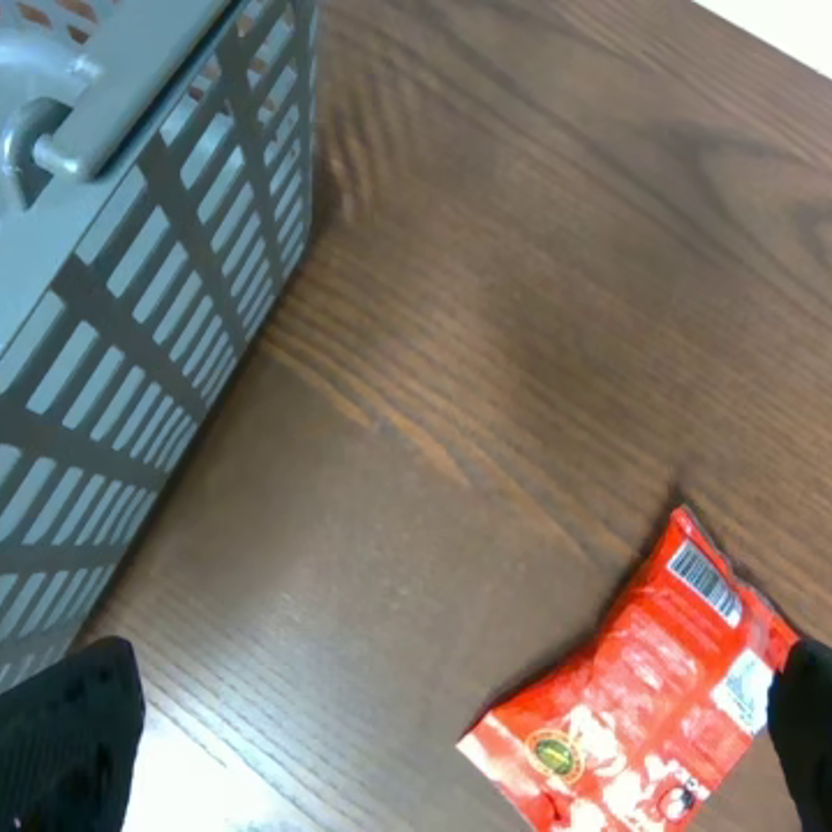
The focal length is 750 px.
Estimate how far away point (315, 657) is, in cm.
38.4
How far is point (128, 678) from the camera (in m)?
0.10
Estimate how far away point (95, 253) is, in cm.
17.9
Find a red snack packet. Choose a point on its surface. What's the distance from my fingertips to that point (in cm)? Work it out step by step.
Where the fingertips would meet: at (442, 682), depth ≈ 9.5 cm
Red snack packet: at (608, 749), depth ≈ 35.4 cm
Forward = object depth - fingertip depth = 35.4 - 9.5 = 25.9 cm
Right of the fingertips ≈ 7.6 cm
Down from the fingertips ≈ 12.4 cm
Distance = √(forward² + right² + down²) = √(25.9² + 7.6² + 12.4²) = 29.7 cm
